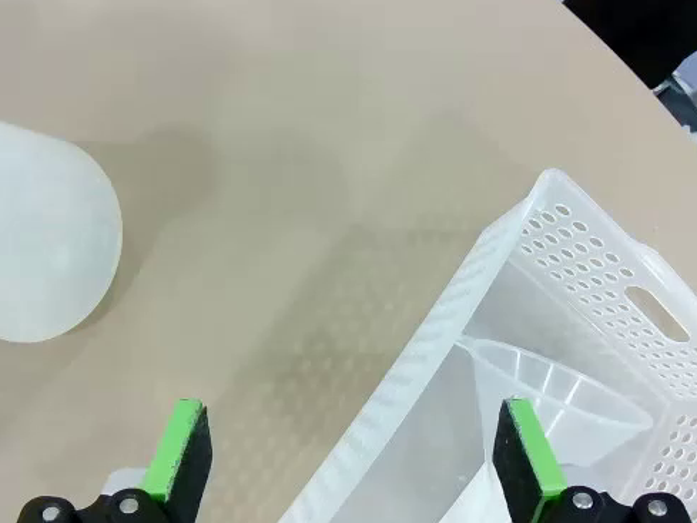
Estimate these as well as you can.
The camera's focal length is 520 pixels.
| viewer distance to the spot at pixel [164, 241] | 25 centimetres. |
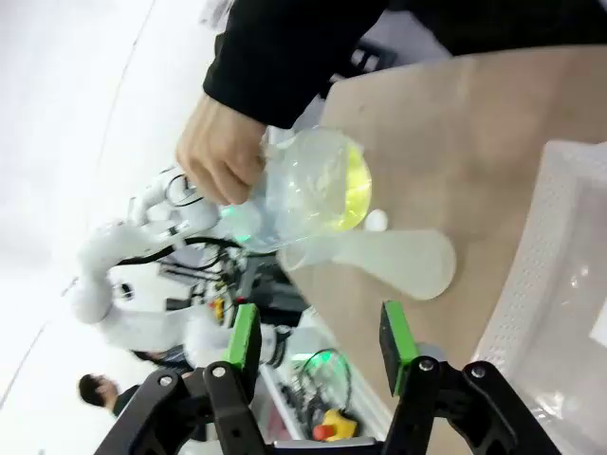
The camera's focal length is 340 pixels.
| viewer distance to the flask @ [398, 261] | 42 centimetres. |
